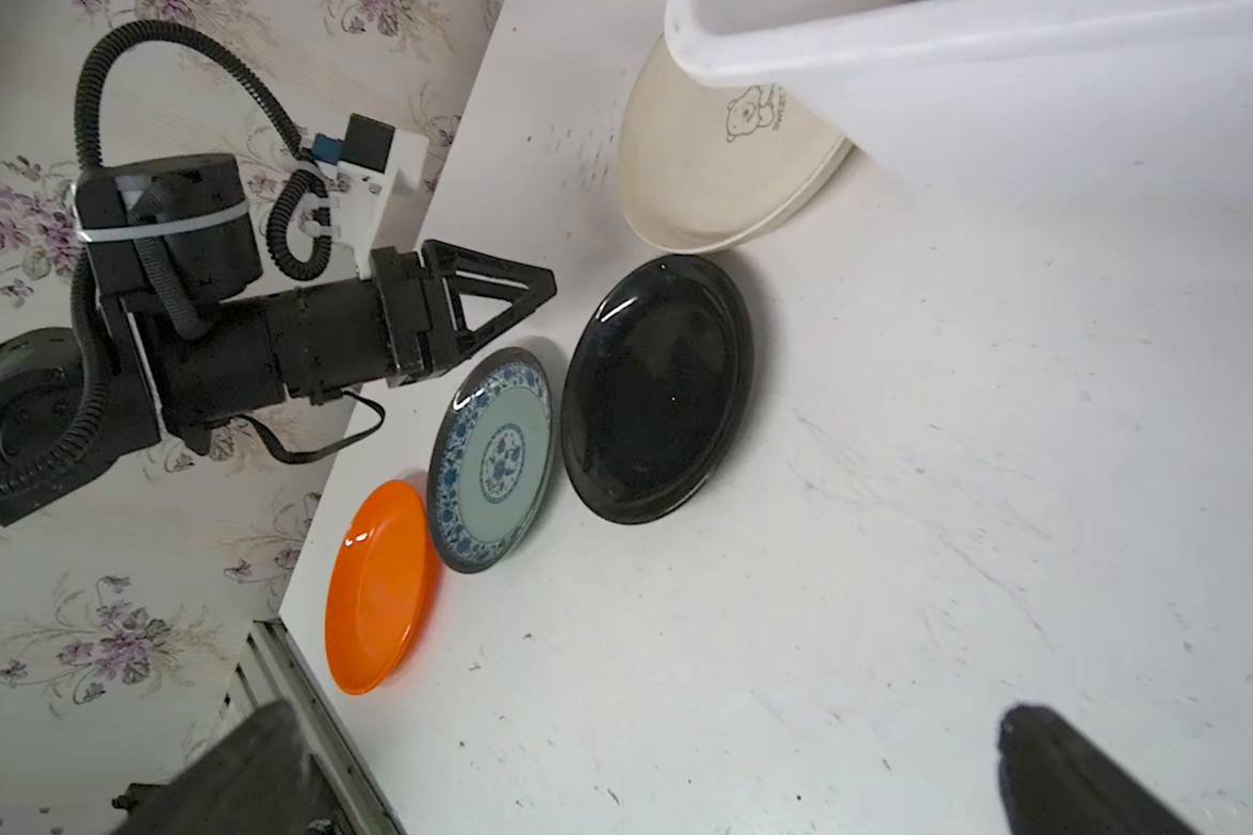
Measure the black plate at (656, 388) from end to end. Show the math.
True size ≈ 14.9 cm
Opposite edges: (594, 512), (716, 268)
Apparent size = sqrt((716 - 594)^2 + (512 - 268)^2) = 273 px
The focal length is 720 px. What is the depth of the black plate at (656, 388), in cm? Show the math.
Depth = focal length * true size / apparent size = 720 * 14.9 / 273 = 39.3 cm
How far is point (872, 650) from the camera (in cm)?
29.4
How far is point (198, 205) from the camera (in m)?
0.337
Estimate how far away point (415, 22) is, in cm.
80.0
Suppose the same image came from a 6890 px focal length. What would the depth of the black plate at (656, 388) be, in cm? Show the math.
Depth = focal length * true size / apparent size = 6890 * 14.9 / 273 = 376.0 cm
